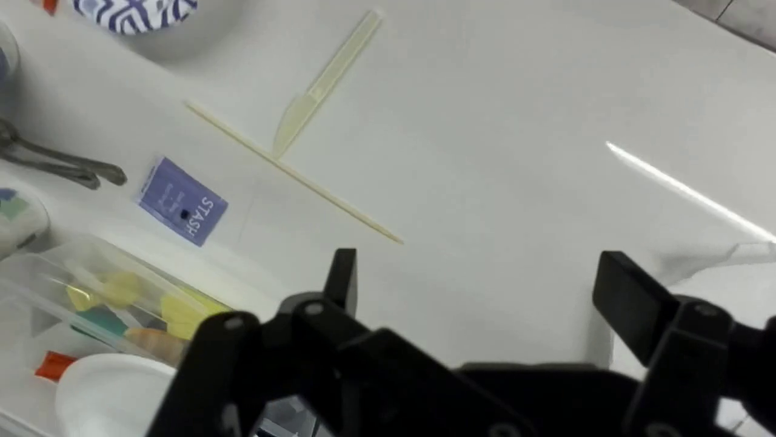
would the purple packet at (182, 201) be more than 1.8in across yes
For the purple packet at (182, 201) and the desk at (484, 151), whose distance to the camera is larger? It's the purple packet.
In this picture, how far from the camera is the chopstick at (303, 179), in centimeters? Estimated at 39.1cm.
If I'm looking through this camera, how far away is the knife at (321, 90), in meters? It's about 0.352m away.
